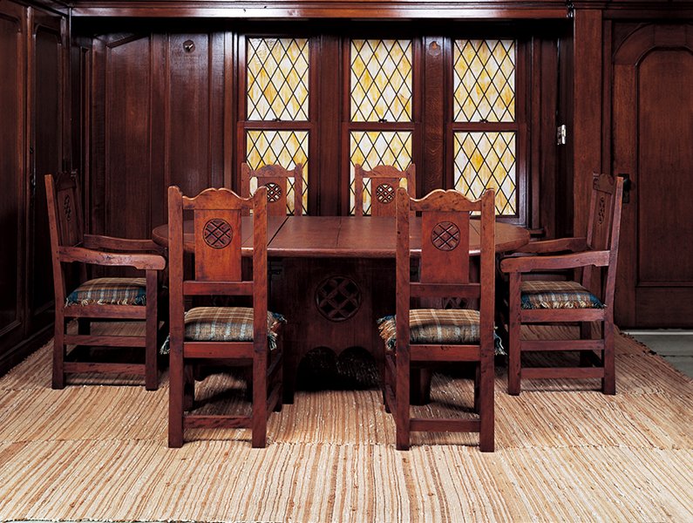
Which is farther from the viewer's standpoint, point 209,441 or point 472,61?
point 472,61

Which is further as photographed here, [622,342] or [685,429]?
[622,342]

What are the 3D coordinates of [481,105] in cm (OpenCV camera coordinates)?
(92, -106, 562)

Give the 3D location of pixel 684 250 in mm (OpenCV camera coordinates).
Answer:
(2176, -70, 5332)

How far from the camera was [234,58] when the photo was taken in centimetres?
552

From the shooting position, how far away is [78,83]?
17.8 feet

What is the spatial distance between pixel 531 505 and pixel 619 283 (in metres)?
3.03

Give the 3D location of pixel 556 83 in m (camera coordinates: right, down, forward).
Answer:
(1.41, -1.19, 5.55)

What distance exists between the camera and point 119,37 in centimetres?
555

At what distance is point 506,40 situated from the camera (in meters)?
5.59

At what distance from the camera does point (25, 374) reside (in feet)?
13.7

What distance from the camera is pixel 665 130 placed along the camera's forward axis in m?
5.27

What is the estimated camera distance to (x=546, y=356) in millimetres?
4621

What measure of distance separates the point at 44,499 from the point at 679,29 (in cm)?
456

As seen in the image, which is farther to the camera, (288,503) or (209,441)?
(209,441)

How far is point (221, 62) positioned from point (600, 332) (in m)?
3.01

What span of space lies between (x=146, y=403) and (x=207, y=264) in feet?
3.23

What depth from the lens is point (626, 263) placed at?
5332 millimetres

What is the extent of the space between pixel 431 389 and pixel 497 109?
2433 millimetres

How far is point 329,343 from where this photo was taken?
374cm

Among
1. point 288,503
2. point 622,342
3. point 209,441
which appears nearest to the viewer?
point 288,503

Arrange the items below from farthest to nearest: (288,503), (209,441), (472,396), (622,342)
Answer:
(622,342), (472,396), (209,441), (288,503)

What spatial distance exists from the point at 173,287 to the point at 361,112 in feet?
9.48
